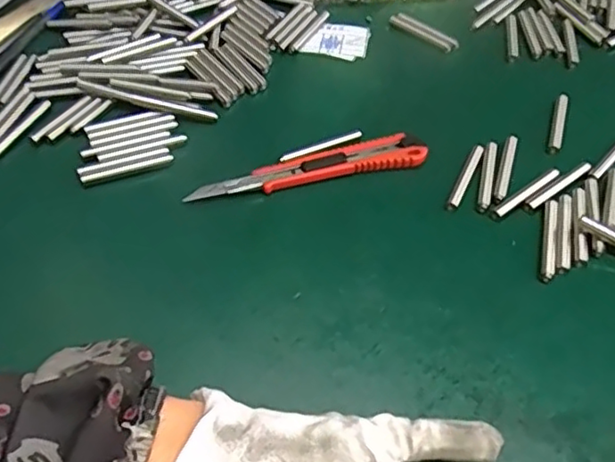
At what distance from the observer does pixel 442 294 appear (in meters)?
0.34

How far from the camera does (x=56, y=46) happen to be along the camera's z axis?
0.49 meters

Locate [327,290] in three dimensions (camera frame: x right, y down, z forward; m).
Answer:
(0.011, 0.033, 0.347)

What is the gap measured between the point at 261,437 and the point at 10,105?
32.6 centimetres

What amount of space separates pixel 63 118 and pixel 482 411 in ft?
1.09

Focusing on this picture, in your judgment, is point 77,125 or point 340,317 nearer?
point 340,317

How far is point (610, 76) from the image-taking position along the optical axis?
47.5cm

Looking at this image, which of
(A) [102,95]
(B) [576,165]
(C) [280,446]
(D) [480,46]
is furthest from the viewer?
(D) [480,46]

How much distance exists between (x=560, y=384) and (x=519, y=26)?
1.070 feet

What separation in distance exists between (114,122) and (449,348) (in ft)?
0.89

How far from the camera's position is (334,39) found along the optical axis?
50.9 centimetres

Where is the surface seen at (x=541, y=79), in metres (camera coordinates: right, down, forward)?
(0.176, -0.114, 0.472)

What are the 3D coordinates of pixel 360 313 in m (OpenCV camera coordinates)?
(0.029, 0.044, 0.338)

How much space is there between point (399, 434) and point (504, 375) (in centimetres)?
6.9

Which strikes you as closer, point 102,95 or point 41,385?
point 41,385

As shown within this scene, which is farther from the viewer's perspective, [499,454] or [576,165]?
[576,165]

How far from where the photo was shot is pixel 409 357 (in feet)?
1.05

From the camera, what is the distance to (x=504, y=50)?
0.50 metres

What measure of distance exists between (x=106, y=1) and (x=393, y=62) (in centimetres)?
25.1

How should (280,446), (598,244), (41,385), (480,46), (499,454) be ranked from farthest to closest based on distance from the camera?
(480,46) > (598,244) > (499,454) > (280,446) > (41,385)

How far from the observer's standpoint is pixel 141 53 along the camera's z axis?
1.568 ft

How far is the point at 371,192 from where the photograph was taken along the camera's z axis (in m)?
0.40

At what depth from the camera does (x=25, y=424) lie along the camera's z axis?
0.702ft
